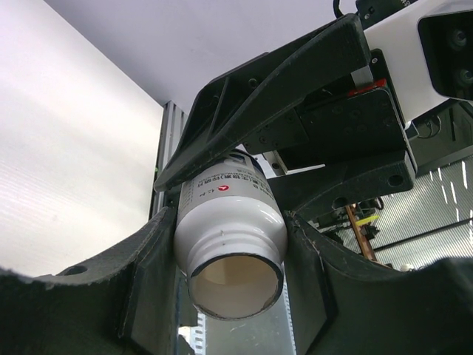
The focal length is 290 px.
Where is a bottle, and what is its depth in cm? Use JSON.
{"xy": [230, 237], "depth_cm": 10.5}
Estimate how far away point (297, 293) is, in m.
0.11
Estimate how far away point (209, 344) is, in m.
0.48
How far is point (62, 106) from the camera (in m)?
0.44
